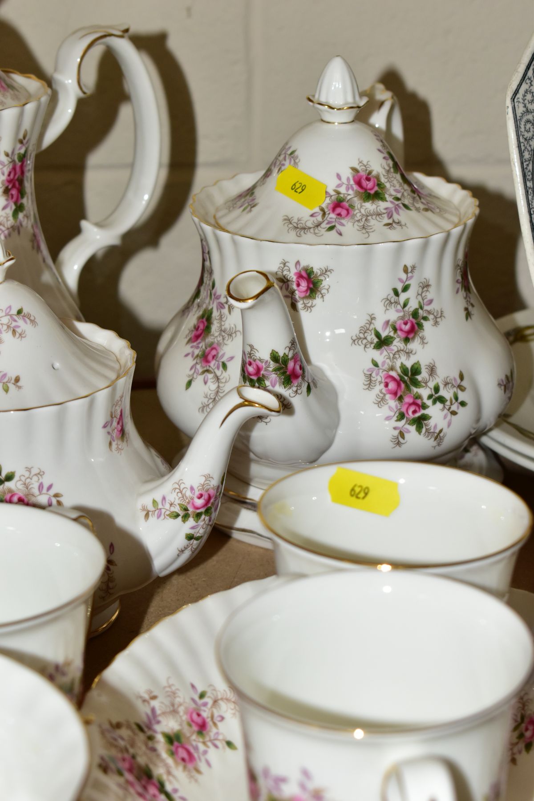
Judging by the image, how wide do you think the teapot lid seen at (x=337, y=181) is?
9.5 cm.

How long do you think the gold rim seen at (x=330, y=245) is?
11.5 cm.

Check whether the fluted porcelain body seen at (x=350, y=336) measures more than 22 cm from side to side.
No.

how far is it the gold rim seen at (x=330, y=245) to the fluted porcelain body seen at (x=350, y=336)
3.7 cm.

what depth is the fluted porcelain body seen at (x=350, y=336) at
52.9 cm.

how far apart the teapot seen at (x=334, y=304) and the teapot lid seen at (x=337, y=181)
5.1 cm.

